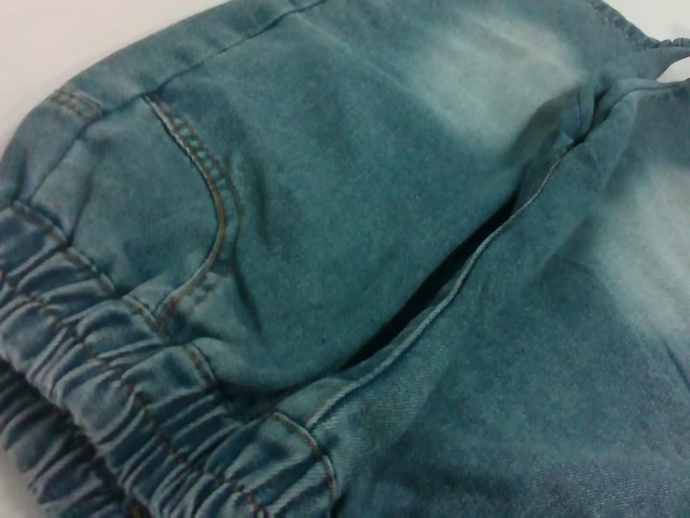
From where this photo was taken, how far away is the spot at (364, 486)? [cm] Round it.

Its depth is about 22 centimeters.

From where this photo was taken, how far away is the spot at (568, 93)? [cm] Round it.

Its depth is about 40 centimeters.

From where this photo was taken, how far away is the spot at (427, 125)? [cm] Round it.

Its depth is about 33 centimeters.

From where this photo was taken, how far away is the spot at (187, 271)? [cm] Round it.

Its depth is about 24 centimeters.

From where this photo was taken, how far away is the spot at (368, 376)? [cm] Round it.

Its depth is about 22 centimeters.

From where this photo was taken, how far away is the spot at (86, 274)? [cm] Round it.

Its depth is about 22 centimeters.

